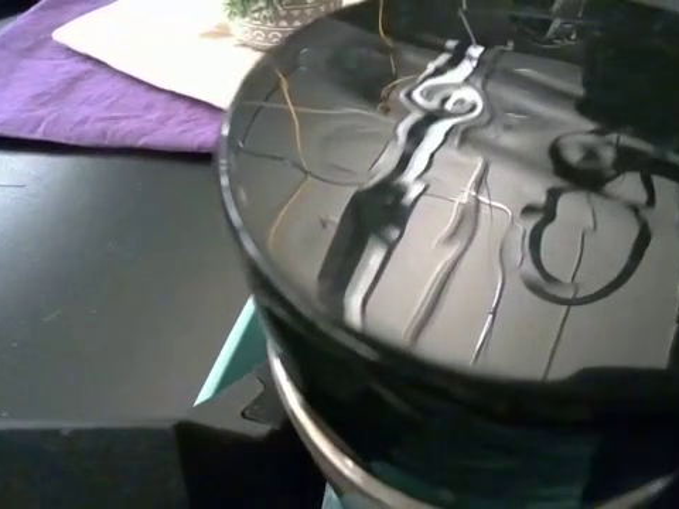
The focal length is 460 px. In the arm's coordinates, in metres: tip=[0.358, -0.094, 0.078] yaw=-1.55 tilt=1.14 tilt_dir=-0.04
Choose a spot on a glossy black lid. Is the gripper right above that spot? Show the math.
Glossy black lid: at (492, 212)
Spot straight below the gripper: (425, 339)
Offset right in the picture: about 0.002 m
Offset up in the picture: about -0.005 m, after correcting for the viewing angle (in raw pixels, the point is above the landing spot)
Picture right, in the arm's axes = (cos(yaw), sin(yaw)) = (cos(-1.55), sin(-1.55)) = (0.021, -1.000)
Picture up, in the arm's axes = (-sin(yaw), cos(yaw)) = (1.000, 0.021)
Move = offset right * picture right + offset up * picture up = 0.002 * (0.021, -1.000) + (-0.005) * (1.000, 0.021) = (-0.005, -0.002) m
Target = tip + move = (0.358, -0.094) + (-0.005, -0.002) = (0.353, -0.096) m
Length of the move = sqrt((-0.005)^2 + (-0.002)^2) = 0.005 m
Lined up (within 0.02 m)? 0.005 < 0.02, so yes
